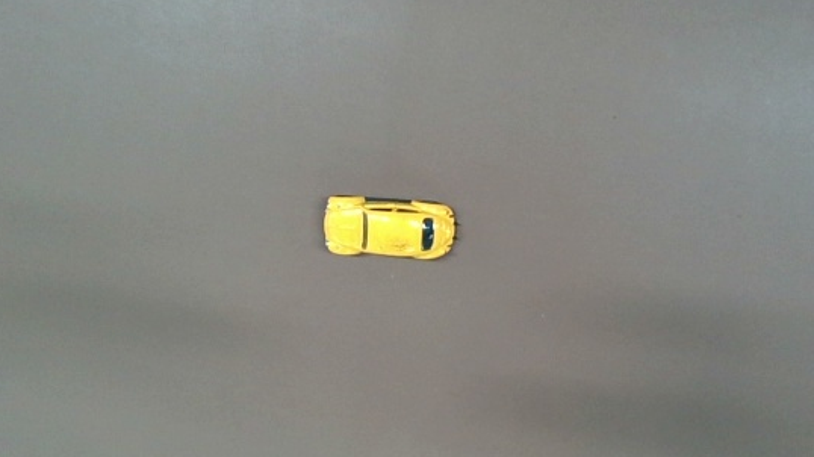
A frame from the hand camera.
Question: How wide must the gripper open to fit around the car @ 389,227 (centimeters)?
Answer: 4.5 cm

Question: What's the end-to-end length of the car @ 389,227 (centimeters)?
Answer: 10.6 cm

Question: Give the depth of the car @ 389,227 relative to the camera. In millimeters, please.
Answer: 458 mm

